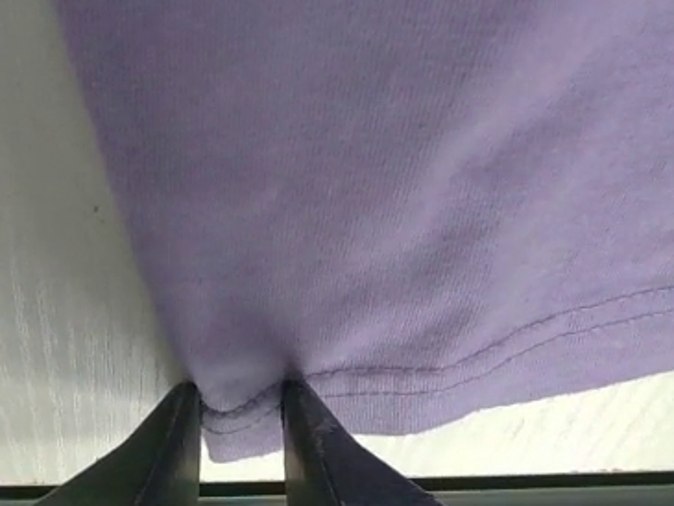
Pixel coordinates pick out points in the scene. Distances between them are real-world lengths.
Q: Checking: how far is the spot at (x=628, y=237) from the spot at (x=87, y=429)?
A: distance from the spot at (x=628, y=237) to the spot at (x=87, y=429) is roughly 4.3 inches
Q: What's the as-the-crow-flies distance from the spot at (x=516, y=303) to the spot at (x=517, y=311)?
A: The distance from the spot at (x=516, y=303) to the spot at (x=517, y=311) is 0.1 inches.
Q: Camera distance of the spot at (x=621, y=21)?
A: The spot at (x=621, y=21) is at a depth of 4.1 inches.
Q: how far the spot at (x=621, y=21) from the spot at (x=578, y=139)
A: Straight-line distance, the spot at (x=621, y=21) to the spot at (x=578, y=139): 0.7 inches.
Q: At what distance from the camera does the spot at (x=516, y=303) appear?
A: The distance between the lens and the spot at (x=516, y=303) is 5.4 inches.
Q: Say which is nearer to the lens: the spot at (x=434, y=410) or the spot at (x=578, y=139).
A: Of the spot at (x=434, y=410) and the spot at (x=578, y=139), the lower depth value goes to the spot at (x=578, y=139).
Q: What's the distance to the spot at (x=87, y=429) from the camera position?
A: The distance from the camera to the spot at (x=87, y=429) is 5.6 inches.
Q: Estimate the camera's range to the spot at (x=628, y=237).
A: From the lens, the spot at (x=628, y=237) is about 5.1 inches away.
